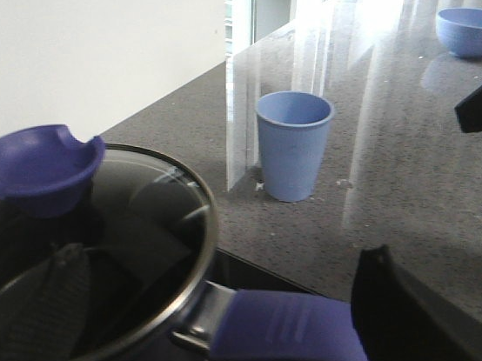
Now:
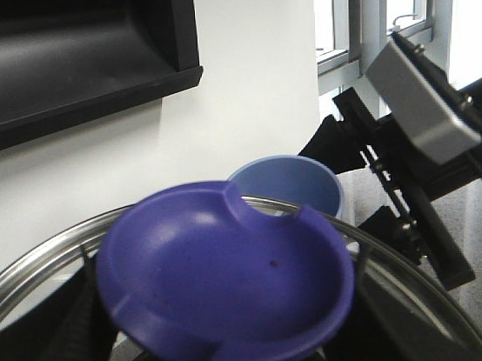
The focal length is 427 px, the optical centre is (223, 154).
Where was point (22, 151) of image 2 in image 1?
out of view
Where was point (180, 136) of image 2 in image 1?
out of view
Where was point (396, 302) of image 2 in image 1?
on the gripper
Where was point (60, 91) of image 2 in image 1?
out of view
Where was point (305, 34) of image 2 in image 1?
out of view
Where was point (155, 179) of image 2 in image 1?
[18, 13]
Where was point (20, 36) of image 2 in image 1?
out of view
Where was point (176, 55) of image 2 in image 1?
out of view
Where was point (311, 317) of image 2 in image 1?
on the gripper
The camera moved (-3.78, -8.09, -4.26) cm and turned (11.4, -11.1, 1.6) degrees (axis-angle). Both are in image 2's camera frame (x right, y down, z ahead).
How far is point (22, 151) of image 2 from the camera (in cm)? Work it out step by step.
Match in image 1: out of view, so can't triangulate
Estimated depth ≈ 42.4 cm
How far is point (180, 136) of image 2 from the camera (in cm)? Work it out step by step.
Match in image 1: out of view, so can't triangulate
Estimated depth ≈ 58.3 cm
